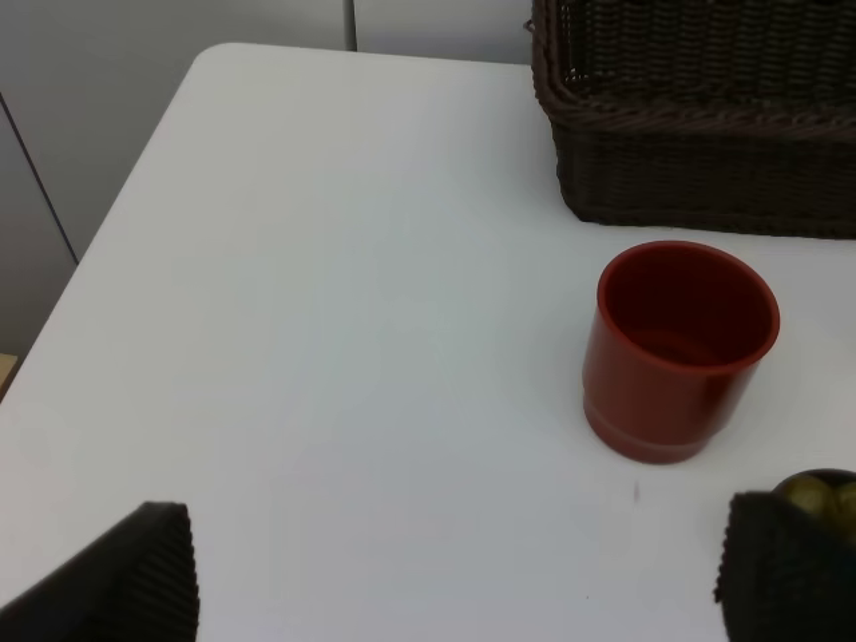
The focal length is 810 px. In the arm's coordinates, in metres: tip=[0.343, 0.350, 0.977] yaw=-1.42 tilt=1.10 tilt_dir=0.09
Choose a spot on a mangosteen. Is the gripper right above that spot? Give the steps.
Mangosteen: at (819, 496)
Where the gripper would land: below the picture
Gap right in the picture ≈ 0.180 m
Gap up in the picture ≈ 0.108 m
Picture right, in the arm's axes = (cos(yaw), sin(yaw)) = (cos(-1.42), sin(-1.42)) = (0.150, -0.989)
Picture up, in the arm's axes = (-sin(yaw), cos(yaw)) = (0.989, 0.150)
Move = gap right × picture right + gap up × picture up = 0.180 × (0.150, -0.989) + 0.108 × (0.989, 0.150) = (0.134, -0.162) m
Target = tip + move = (0.343, 0.350) + (0.134, -0.162) = (0.477, 0.188) m
Distance to move = √(0.134² + (-0.162)²) = 0.210 m
Lined up (within 0.02 m)? 0.210 ≥ 0.02, so no
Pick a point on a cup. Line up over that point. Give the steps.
Cup: at (681, 348)
Where the gripper would land: below the picture
Gap right in the picture ≈ 0.156 m
Gap up in the picture ≈ 0.212 m
Picture right, in the arm's axes = (cos(yaw), sin(yaw)) = (cos(-1.42), sin(-1.42)) = (0.150, -0.989)
Picture up, in the arm's axes = (-sin(yaw), cos(yaw)) = (0.989, 0.150)
Move = gap right × picture right + gap up × picture up = 0.156 × (0.150, -0.989) + 0.212 × (0.989, 0.150) = (0.233, -0.122) m
Target = tip + move = (0.343, 0.350) + (0.233, -0.122) = (0.576, 0.228) m
Distance to move = √(0.233² + (-0.122)²) = 0.263 m
Lined up already (within 0.02 m)? 0.263 ≥ 0.02, so no
